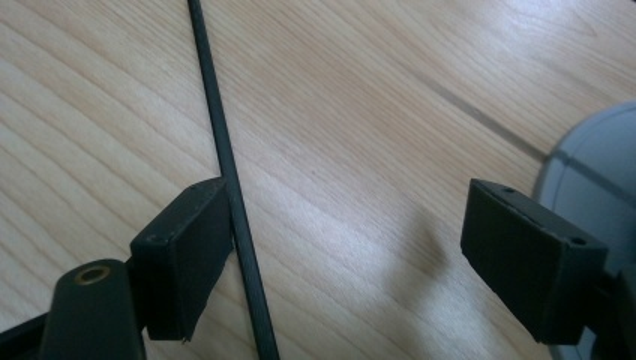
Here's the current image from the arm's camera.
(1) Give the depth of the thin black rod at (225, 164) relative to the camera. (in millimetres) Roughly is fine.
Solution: 111 millimetres
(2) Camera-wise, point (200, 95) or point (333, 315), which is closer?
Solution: point (333, 315)
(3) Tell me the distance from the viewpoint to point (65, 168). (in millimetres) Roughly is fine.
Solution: 105 millimetres
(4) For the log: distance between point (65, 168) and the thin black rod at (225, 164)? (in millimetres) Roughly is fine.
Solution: 51 millimetres
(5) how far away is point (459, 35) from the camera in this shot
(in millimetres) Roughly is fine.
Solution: 144 millimetres
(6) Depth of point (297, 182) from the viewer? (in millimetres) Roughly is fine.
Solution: 112 millimetres
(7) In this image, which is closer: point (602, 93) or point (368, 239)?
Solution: point (368, 239)
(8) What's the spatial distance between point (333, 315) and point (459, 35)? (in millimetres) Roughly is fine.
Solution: 129 millimetres
